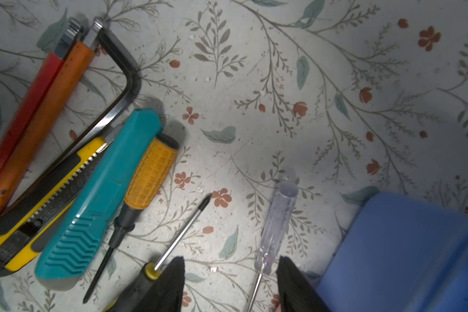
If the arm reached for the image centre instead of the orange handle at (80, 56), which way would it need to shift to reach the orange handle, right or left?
left
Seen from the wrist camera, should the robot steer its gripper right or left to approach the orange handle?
left
